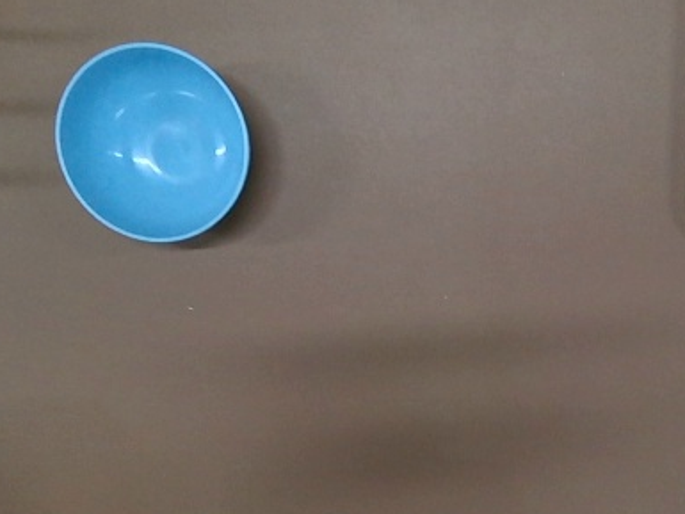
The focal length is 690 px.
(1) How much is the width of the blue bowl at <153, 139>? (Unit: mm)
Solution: 134 millimetres
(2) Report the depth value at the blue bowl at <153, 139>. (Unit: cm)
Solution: 51.6 centimetres
